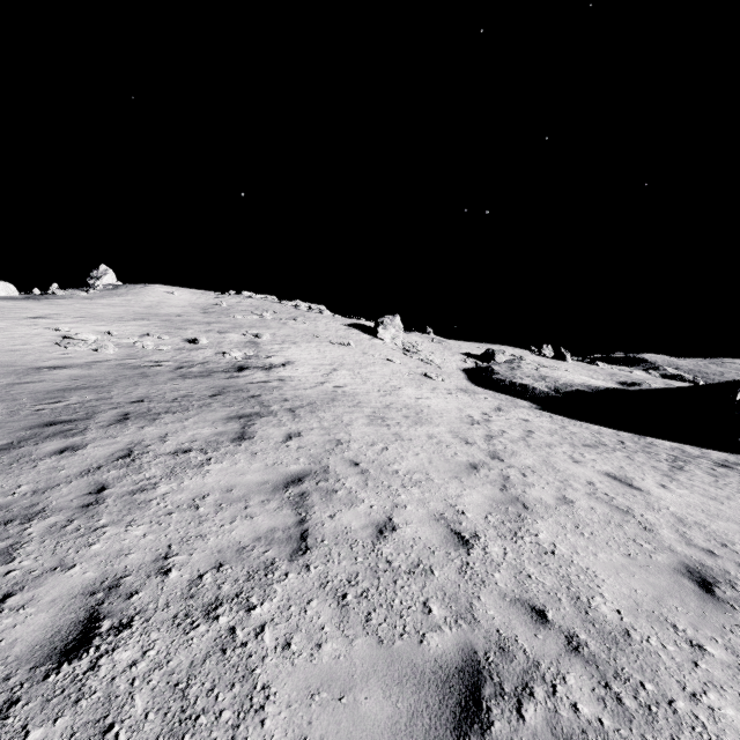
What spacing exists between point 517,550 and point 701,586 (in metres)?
2.27

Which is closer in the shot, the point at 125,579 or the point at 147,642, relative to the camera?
the point at 147,642

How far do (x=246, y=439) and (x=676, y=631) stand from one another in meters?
7.29

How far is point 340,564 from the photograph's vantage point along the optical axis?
13.9 feet

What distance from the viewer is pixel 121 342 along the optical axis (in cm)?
2002

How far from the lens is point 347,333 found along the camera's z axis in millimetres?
38375

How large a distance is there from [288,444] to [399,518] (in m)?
3.48

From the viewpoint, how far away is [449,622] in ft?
11.6

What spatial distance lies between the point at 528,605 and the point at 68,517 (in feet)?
18.1

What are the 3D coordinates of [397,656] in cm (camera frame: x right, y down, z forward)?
(23, 241, 312)

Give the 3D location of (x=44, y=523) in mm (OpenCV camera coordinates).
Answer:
(-3938, 1854, 4477)

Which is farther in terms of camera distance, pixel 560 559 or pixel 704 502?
pixel 704 502

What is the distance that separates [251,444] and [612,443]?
54.1ft

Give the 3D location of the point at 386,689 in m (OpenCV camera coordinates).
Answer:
(0.13, 2.43, 2.81)

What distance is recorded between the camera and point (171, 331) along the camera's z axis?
81.3 feet

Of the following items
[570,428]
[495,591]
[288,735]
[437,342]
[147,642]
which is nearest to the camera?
[288,735]

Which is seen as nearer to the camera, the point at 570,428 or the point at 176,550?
the point at 176,550

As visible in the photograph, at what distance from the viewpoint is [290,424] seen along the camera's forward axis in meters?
9.51

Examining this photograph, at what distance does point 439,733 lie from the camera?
2.52 metres

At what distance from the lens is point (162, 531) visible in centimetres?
452

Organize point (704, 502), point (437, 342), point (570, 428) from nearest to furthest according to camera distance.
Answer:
point (704, 502)
point (570, 428)
point (437, 342)

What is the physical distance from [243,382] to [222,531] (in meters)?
10.9

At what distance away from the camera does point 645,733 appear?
2.63 m
